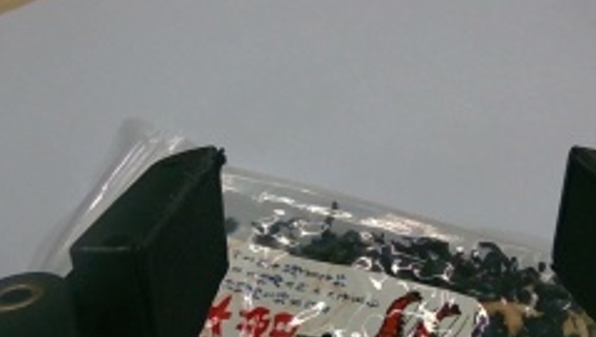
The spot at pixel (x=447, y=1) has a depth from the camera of 0.357m.
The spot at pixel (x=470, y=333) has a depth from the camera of 0.197m.
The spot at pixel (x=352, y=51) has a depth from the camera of 0.332m.
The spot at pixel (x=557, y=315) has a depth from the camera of 0.204m.
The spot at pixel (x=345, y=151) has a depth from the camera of 0.285m.
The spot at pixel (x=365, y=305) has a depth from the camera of 0.208m.
